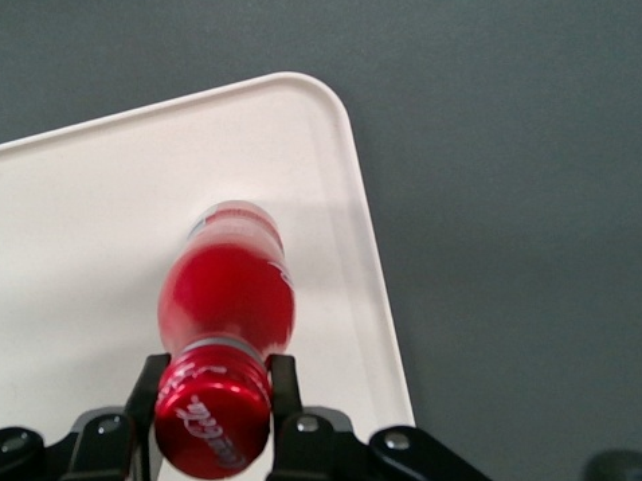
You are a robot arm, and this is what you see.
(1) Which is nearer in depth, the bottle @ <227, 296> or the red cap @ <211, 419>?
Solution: The red cap
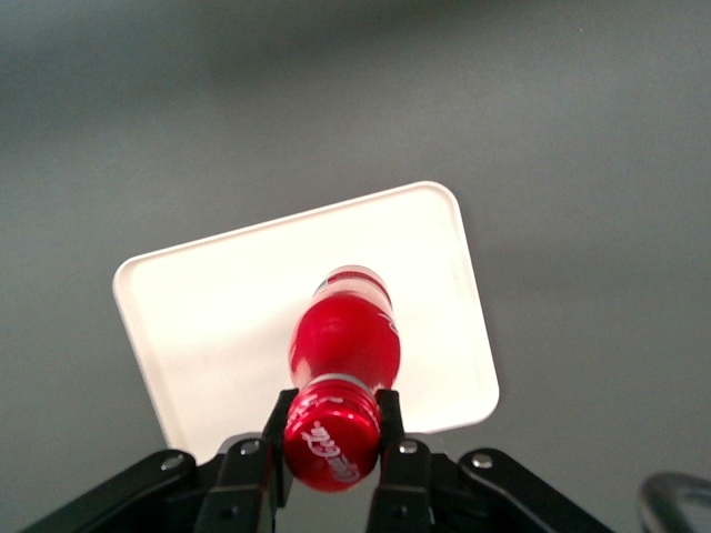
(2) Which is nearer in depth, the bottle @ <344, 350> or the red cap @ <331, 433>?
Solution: The red cap
